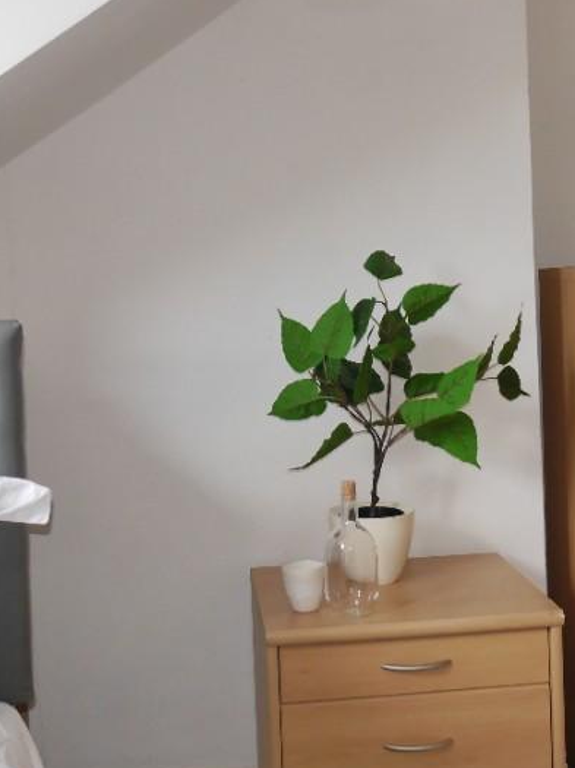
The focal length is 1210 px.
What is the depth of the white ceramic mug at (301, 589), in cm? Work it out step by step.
Edge pixels: (305, 559), (304, 613)
Real span ≈ 9.4 cm
Span in the image = √((305 - 304)² + (613 - 559)²) = 54 px
Distance = focal length × real span / span in the image = 1210 × 9.4 / 54 = 210.6 cm
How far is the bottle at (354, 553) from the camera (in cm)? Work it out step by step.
Edge pixels: (354, 479), (347, 608)
Real span ≈ 22.2 cm
Span in the image = √((354 - 347)² + (608 - 479)²) = 129 px
Distance = focal length × real span / span in the image = 1210 × 22.2 / 129 = 208.2 cm
